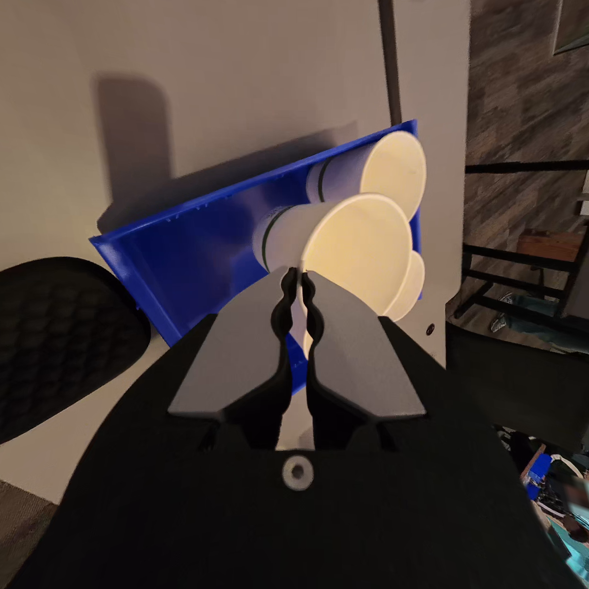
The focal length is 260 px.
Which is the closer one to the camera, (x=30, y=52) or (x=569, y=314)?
(x=30, y=52)

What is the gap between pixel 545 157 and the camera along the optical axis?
2.155 metres

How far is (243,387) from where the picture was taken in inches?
2.70

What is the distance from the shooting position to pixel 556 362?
0.749 metres

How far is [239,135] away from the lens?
26.3 cm

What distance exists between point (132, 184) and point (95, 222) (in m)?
0.046

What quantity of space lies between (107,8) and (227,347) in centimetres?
27.6

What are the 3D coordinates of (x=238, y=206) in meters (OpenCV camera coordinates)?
(-0.060, -0.096, 0.284)

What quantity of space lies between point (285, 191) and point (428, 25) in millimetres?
294

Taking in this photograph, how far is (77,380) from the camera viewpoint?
246mm

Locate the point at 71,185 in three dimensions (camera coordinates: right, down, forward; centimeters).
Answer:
(-18.0, -8.8, 21.4)

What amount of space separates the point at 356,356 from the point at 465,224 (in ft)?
7.261

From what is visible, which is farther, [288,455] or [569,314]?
[569,314]

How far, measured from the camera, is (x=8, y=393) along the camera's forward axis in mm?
223

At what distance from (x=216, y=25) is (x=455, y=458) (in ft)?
1.096

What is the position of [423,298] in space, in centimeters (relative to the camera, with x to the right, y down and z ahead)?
(27.8, 1.0, 54.9)

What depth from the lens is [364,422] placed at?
6.2cm

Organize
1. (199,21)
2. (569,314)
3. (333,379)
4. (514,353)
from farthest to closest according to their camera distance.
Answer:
(514,353) > (569,314) > (199,21) > (333,379)

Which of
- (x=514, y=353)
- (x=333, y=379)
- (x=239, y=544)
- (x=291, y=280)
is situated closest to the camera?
(x=239, y=544)

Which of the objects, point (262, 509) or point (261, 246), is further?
point (261, 246)

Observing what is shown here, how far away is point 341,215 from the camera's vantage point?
0.168m

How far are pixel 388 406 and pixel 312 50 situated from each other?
35.1 centimetres

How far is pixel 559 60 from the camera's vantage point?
1.798 meters
